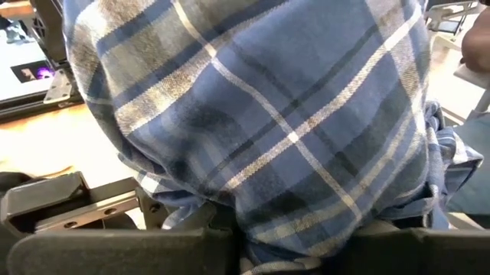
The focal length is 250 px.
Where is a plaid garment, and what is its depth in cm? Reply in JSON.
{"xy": [253, 237], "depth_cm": 6.6}
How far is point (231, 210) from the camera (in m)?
0.070
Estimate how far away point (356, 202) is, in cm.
6.4
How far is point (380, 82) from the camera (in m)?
0.062
